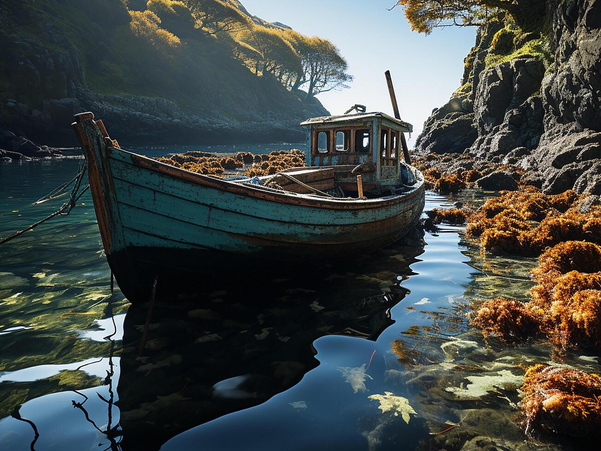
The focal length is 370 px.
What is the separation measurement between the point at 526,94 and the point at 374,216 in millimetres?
23324

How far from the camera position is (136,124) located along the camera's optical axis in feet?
166

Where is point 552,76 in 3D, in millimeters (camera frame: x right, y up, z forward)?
(13162, 7768, 18746)

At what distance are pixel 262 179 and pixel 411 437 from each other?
18.7 feet

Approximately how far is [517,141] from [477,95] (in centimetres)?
924

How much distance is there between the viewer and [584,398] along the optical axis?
2613 millimetres

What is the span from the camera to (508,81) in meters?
25.6

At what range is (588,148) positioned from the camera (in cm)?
1308

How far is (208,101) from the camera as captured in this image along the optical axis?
76.0 metres

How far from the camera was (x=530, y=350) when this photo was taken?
151 inches

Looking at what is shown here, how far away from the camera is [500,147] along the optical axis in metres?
24.1

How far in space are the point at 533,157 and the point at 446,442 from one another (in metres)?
20.1

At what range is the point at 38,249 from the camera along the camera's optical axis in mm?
8481

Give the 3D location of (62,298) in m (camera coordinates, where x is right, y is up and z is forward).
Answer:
(-3.55, -1.10, 5.76)

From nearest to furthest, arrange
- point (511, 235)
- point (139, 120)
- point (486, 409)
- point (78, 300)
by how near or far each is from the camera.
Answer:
point (486, 409) → point (78, 300) → point (511, 235) → point (139, 120)

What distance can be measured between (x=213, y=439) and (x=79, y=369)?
187 cm

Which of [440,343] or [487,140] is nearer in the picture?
[440,343]

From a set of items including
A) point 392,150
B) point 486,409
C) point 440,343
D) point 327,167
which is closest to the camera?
point 486,409

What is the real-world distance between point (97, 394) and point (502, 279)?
234 inches

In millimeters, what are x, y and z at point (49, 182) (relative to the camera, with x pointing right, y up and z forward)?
(-12977, 2263, 19974)

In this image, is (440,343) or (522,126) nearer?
(440,343)

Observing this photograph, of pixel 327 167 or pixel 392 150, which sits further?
pixel 392 150

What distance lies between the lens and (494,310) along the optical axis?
4.40m
